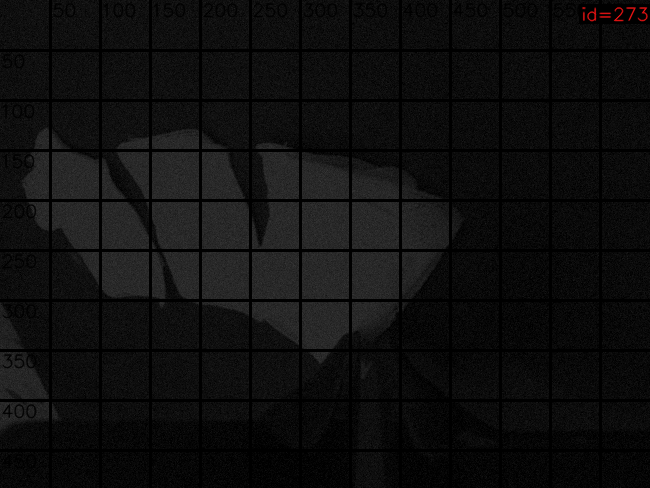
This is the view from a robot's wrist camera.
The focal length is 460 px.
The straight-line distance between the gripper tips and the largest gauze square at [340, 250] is 3 cm.
